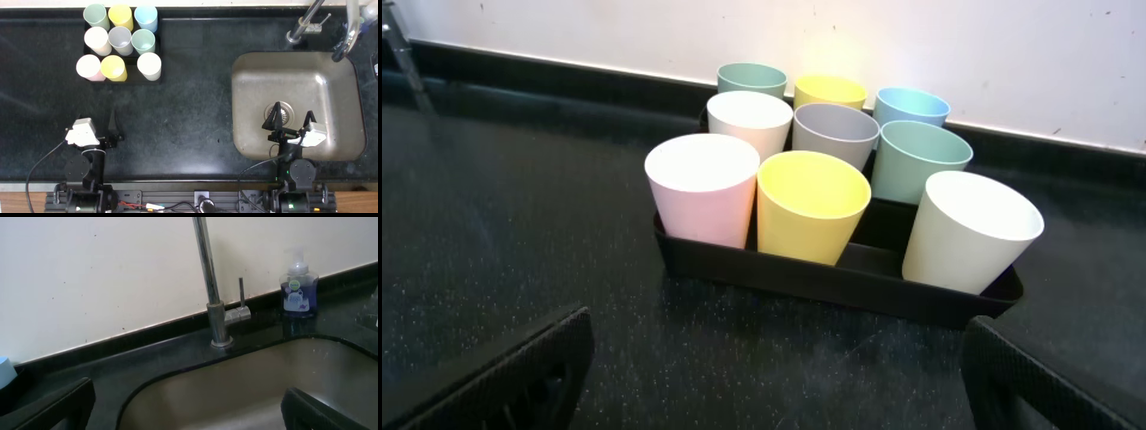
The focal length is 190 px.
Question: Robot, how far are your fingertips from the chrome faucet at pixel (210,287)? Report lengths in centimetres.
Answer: about 32.6 centimetres

